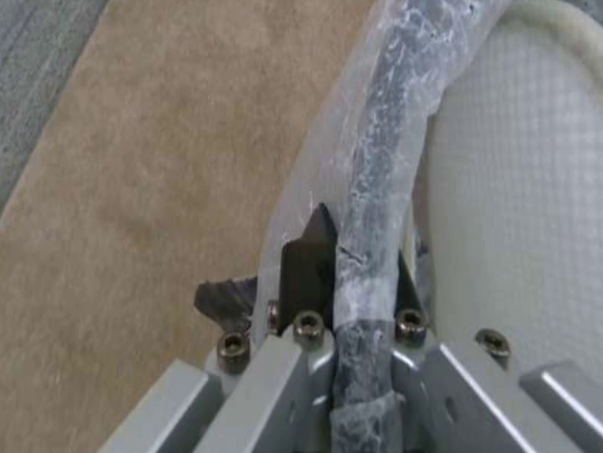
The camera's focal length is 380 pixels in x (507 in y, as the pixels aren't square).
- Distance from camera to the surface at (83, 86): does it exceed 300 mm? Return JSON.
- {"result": true}
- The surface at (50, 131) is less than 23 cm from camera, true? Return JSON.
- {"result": false}
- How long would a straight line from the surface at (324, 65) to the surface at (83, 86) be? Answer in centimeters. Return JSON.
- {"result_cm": 35.4}
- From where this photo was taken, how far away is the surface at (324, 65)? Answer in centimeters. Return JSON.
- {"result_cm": 59.0}
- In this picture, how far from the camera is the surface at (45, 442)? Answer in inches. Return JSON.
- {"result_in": 14.4}
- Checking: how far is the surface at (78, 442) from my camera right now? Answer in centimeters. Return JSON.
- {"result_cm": 36.9}
